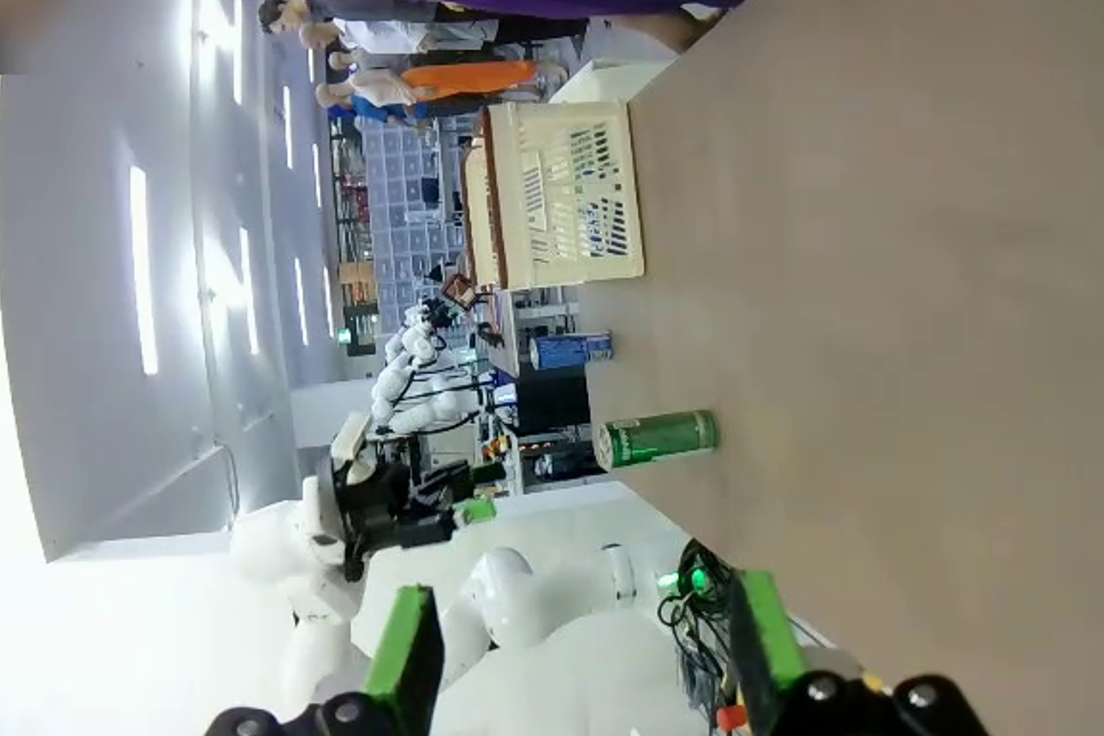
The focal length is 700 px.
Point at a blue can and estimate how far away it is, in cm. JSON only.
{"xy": [572, 351], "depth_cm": 105.4}
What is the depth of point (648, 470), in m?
0.981
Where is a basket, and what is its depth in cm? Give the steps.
Location: (564, 198)
Endpoints: (555, 104), (575, 283)
Apparent size = √((575 − 555)² + (283 − 104)²) = 180 px
Physical size ≈ 23.3 cm
Distance from the camera = focal length × physical size / apparent size = 700 × 23.3 / 180 = 90.6 cm
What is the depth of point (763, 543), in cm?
65.9
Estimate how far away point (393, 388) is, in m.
2.911
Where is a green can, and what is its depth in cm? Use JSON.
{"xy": [658, 439], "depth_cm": 70.5}
